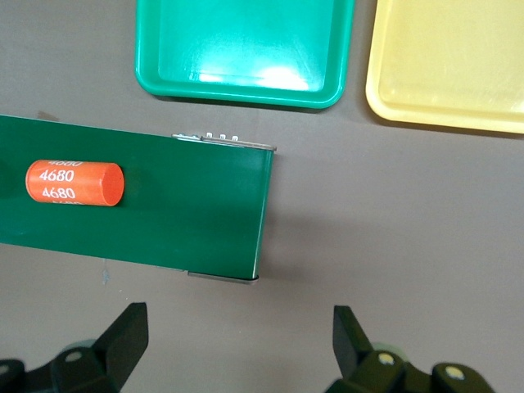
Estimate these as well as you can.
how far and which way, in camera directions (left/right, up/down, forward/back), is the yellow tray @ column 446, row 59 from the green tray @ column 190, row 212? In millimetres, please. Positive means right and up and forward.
[304, 185, 27]

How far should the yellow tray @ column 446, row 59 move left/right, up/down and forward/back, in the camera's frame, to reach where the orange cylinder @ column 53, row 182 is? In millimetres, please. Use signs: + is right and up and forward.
[-435, -152, -62]

